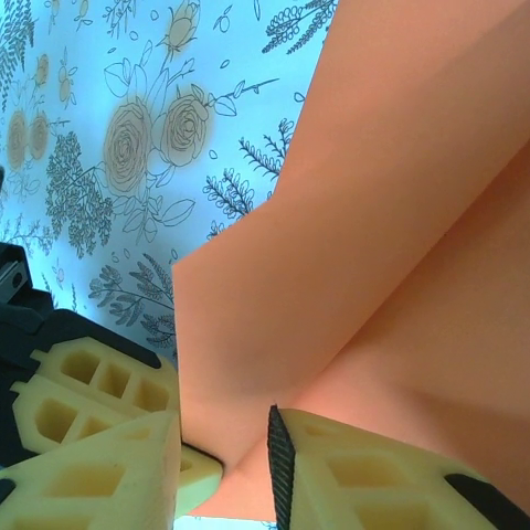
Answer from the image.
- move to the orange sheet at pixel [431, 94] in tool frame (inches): 1.3 to the right; 2.7 up; 0.1 forward
